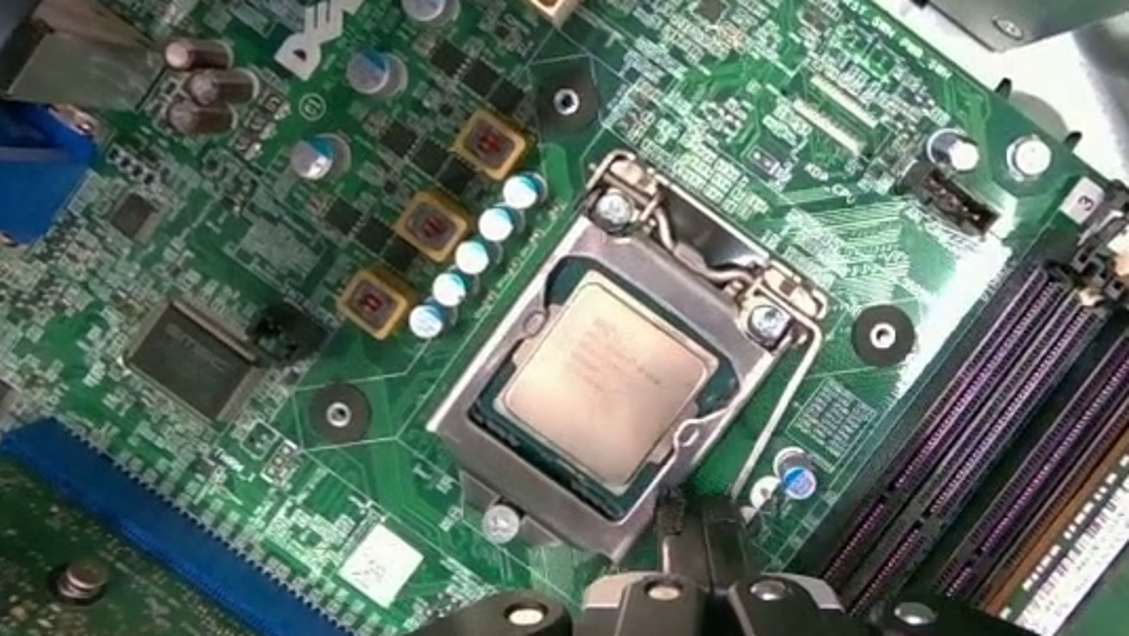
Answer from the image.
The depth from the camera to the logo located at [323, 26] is 16.0 centimetres.
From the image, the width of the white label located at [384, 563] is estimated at 1.2 centimetres.
